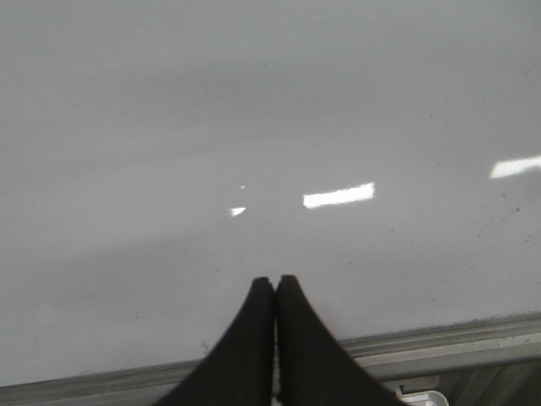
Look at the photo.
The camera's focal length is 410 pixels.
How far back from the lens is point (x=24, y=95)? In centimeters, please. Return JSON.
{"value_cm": 19.0}
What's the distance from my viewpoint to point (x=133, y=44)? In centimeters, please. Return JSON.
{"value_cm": 19.0}
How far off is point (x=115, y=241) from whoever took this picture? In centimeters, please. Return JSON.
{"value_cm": 19.5}
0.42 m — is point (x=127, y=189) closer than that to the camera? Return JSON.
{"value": true}
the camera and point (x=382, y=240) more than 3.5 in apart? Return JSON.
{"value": true}
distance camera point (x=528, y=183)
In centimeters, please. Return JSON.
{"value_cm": 19.7}
